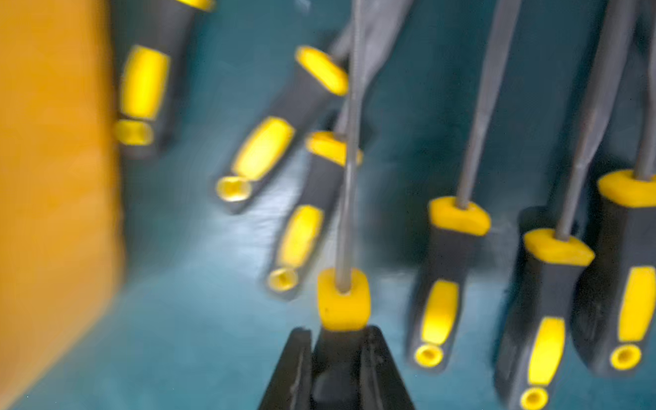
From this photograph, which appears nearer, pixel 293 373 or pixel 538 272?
pixel 293 373

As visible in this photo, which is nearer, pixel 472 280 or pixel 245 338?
pixel 472 280

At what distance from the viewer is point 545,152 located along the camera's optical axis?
0.106 metres

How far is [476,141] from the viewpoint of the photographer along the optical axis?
0.106 m

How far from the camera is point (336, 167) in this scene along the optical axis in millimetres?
109

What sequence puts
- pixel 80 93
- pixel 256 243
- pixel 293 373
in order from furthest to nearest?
1. pixel 256 243
2. pixel 80 93
3. pixel 293 373

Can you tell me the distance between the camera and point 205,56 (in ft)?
0.376

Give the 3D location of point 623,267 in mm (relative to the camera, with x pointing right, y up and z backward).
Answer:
(81, -15, -97)

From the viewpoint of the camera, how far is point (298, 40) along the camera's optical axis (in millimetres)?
108

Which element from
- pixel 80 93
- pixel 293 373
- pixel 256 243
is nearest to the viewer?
pixel 293 373

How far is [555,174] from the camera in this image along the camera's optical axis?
0.355 feet

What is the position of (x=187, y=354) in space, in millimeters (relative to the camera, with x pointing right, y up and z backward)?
(-67, -65, -164)

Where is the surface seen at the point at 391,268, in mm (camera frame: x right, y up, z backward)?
(24, -21, -130)

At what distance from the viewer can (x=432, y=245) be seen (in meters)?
0.110

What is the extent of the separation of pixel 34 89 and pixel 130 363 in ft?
0.439

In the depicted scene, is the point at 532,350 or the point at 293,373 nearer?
the point at 293,373

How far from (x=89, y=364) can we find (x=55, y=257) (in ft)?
0.321

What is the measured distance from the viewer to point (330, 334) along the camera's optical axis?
0.283 feet

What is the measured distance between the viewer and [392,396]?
0.072m

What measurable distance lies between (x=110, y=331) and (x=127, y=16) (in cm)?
13.7

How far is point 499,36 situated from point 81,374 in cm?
24.0

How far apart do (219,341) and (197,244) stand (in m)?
0.045

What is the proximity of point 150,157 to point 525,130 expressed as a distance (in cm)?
13.7
